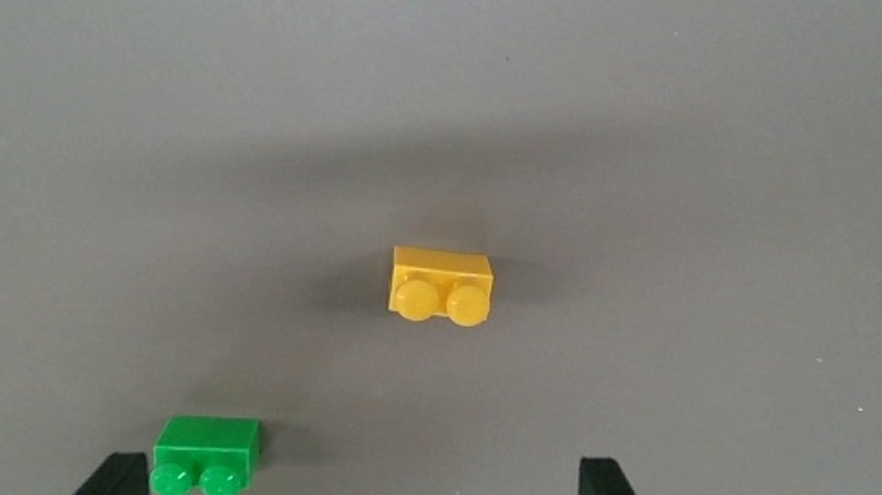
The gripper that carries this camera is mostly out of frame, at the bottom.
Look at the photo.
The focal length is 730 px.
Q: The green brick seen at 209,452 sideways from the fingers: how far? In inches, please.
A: 4.9 inches to the left.
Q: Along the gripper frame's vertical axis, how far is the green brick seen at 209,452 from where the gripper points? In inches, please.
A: 5.2 inches down.
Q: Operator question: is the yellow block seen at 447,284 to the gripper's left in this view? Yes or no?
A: No.
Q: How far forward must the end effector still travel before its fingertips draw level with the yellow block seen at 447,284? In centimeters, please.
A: 28.7 centimeters.
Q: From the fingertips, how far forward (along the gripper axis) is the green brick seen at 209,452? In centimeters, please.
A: 30.1 centimeters.
